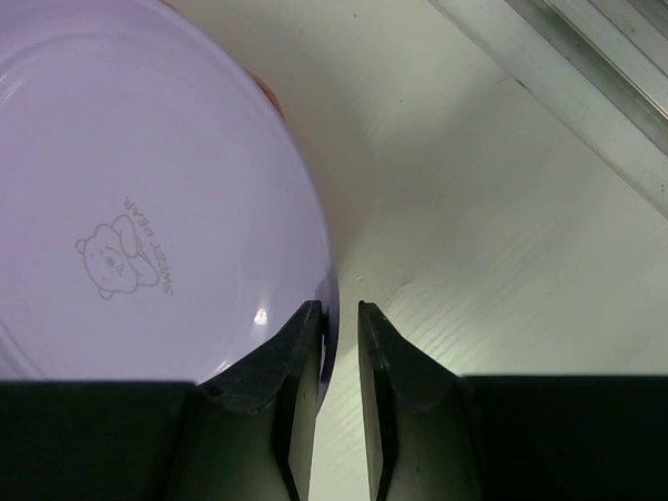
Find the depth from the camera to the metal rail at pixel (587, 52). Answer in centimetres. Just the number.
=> 16
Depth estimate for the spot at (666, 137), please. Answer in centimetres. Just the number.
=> 16
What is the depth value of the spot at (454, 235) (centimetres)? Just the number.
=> 18
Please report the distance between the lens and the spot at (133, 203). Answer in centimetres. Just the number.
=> 16
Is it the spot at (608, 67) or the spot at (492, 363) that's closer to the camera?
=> spot at (608, 67)
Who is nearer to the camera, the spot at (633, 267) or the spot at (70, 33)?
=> spot at (70, 33)
